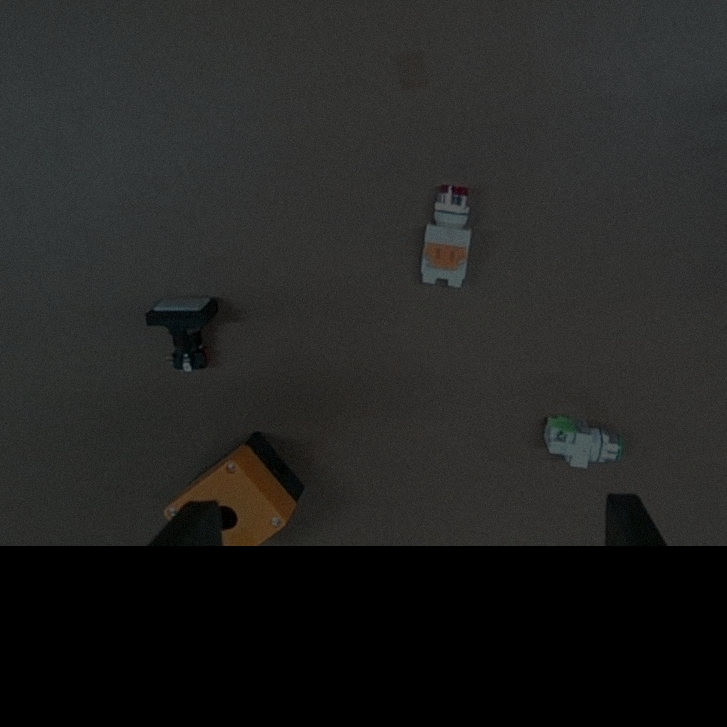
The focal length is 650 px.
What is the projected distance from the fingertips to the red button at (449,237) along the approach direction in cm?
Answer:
37.8 cm in the pointing direction.
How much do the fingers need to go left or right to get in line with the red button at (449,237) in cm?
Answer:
0.2 cm to the right, roughly.
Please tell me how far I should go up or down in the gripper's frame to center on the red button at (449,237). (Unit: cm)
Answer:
It's 5.3 cm up.
